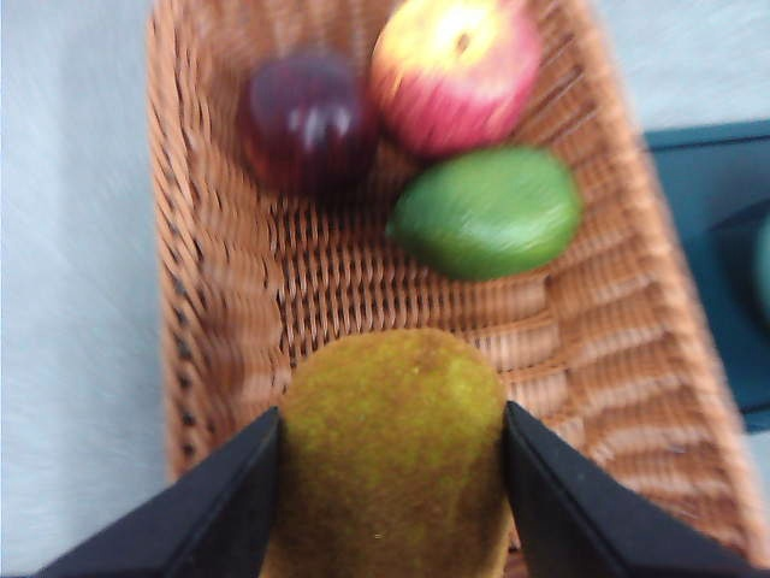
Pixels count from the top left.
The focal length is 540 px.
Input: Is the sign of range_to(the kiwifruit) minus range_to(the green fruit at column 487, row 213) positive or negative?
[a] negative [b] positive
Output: [a]
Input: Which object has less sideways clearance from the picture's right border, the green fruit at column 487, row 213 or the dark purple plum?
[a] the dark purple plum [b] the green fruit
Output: [b]
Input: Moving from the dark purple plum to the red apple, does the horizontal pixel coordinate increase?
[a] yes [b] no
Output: [a]
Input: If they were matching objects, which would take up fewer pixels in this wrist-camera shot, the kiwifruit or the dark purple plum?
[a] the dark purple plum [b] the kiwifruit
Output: [a]
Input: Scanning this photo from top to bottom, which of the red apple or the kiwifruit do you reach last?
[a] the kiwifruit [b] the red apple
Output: [a]
